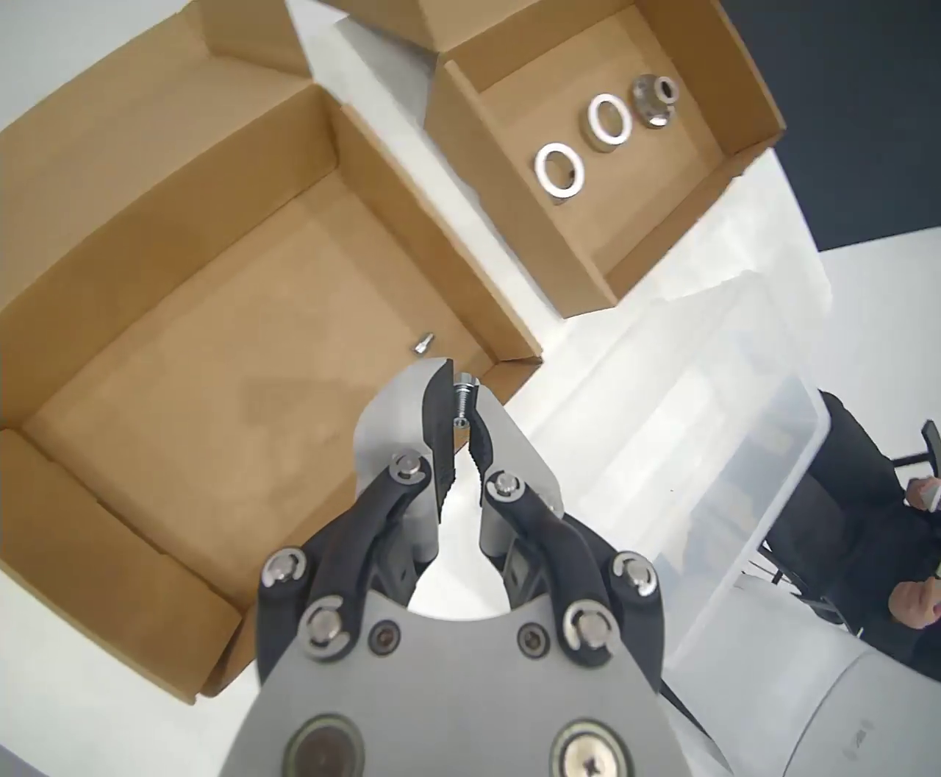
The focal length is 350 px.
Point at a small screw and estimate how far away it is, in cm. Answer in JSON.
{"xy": [463, 389], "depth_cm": 13.3}
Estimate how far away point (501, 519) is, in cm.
8.8
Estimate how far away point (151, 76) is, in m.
0.27
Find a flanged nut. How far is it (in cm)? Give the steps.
Location: (654, 98)
Edges: (650, 127), (657, 76)
Apparent span = sqrt((657 - 650)**2 + (127 - 76)**2) = 51 px
True span ~ 4.8 cm
Distance from the camera = focal length * true span / apparent span = 350 * 4.8 / 51 = 32.9 cm
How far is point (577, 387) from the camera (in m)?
0.35
